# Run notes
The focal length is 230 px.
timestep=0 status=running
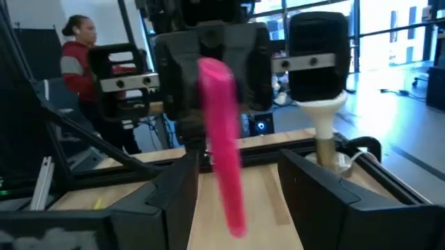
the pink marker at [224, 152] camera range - 8.3 centimeters
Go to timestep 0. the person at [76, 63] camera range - 176.9 centimeters
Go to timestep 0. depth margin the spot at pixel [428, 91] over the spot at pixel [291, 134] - 208.0 centimeters
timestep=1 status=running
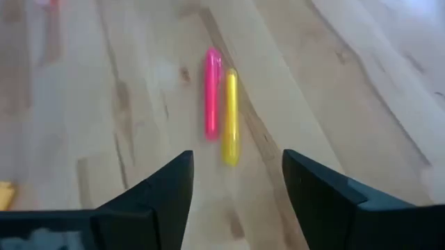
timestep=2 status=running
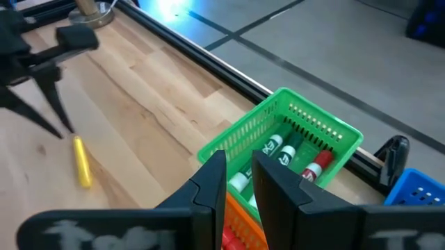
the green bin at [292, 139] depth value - 29.3 centimeters
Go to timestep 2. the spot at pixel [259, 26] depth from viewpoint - 219.6 centimeters
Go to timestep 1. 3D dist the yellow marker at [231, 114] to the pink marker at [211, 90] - 2.9 centimeters
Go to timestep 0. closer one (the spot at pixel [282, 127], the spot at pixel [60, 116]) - the spot at pixel [60, 116]
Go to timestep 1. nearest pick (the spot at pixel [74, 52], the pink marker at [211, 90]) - the pink marker at [211, 90]
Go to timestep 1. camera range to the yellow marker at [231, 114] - 19.9 centimeters
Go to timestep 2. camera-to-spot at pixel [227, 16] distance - 232.7 centimeters
